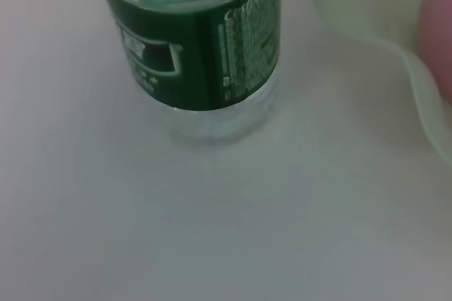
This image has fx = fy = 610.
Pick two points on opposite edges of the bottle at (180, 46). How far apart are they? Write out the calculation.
True size ≈ 5.6 cm
Edges: (123, 46), (279, 46)
Size in pixels = 279 − 123 = 156 px
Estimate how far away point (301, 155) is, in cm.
25.3
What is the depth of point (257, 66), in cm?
21.8
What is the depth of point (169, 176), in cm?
25.3
